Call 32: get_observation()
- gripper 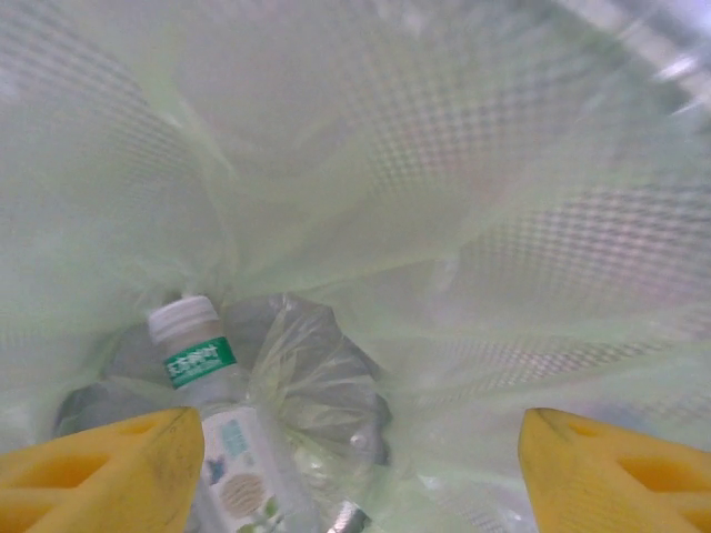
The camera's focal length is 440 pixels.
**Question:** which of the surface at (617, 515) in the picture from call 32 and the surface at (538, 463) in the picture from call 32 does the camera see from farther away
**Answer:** the surface at (538, 463) in the picture from call 32

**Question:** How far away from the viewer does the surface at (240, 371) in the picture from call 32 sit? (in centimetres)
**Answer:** 25.2cm

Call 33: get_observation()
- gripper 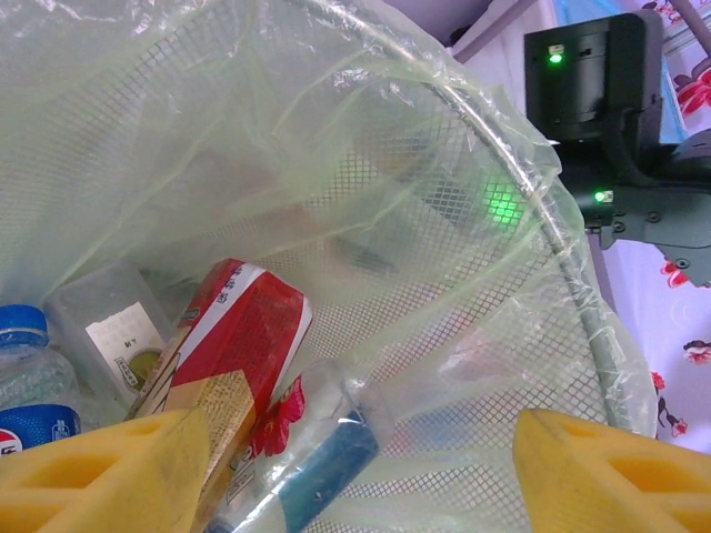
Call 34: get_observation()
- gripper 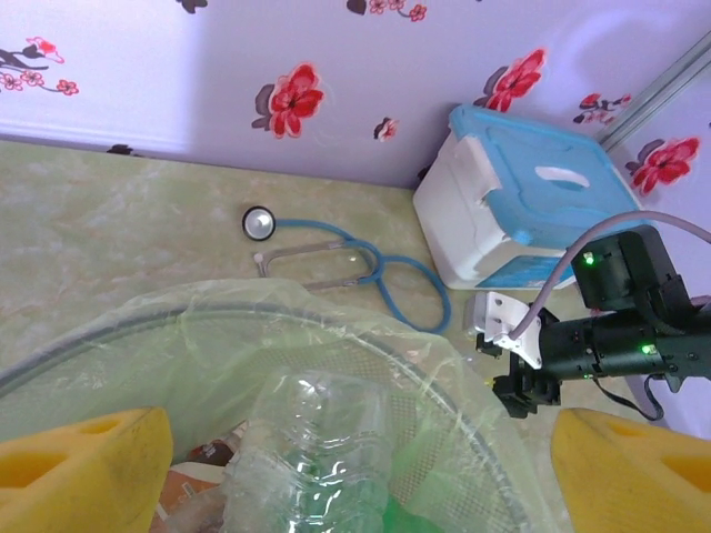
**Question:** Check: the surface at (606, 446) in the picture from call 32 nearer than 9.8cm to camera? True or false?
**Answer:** true

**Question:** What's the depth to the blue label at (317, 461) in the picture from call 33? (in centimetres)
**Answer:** 23.3cm

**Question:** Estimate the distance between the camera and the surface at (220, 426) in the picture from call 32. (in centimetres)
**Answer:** 22.2cm

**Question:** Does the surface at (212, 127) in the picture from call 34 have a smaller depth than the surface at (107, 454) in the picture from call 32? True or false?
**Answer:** false

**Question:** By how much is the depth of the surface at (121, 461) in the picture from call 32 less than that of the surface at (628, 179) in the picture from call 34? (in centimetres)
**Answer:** 73.1cm

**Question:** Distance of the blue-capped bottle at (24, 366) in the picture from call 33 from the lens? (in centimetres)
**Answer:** 23.0cm

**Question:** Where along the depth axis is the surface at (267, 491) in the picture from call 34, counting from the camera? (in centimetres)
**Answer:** 18.6cm

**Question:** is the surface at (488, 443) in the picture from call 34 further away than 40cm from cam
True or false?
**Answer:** false

